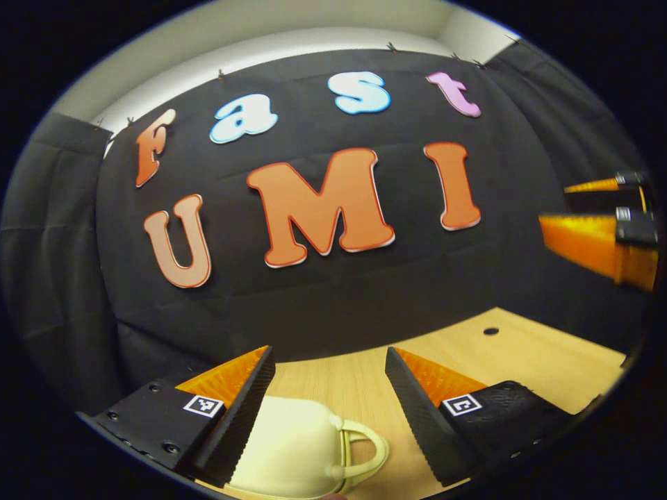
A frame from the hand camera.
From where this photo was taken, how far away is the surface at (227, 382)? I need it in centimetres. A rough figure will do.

It's 8cm away.

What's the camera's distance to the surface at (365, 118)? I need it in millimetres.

Somewhere near 544mm.

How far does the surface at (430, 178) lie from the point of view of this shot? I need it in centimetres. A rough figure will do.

It's 58cm away.

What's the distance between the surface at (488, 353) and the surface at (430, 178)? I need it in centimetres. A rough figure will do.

About 62cm.

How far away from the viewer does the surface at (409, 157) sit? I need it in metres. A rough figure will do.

That's 0.56m.

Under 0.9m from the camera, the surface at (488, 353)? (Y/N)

Y

